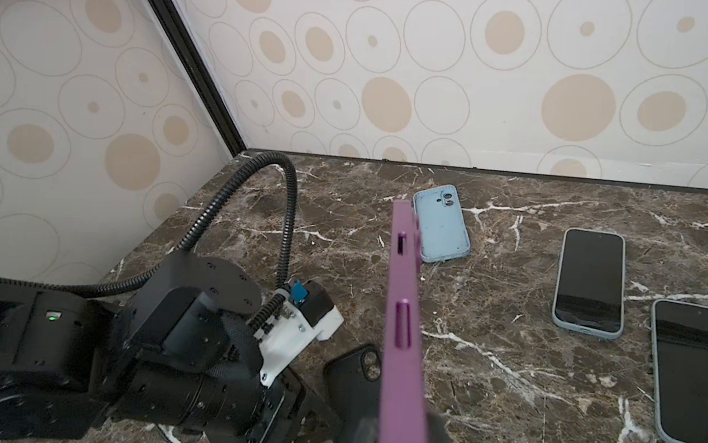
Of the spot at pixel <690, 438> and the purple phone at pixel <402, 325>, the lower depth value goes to the purple phone at pixel <402, 325>.
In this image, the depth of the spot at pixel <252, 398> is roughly 33.1 cm.
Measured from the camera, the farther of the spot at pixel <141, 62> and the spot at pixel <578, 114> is the spot at pixel <141, 62>.
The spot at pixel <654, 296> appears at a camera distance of 39.7 cm.
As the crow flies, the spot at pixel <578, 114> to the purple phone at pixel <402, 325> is 59.6 cm.
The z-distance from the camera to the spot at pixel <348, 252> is 59.7 cm.
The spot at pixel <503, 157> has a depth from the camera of 65.5 cm.
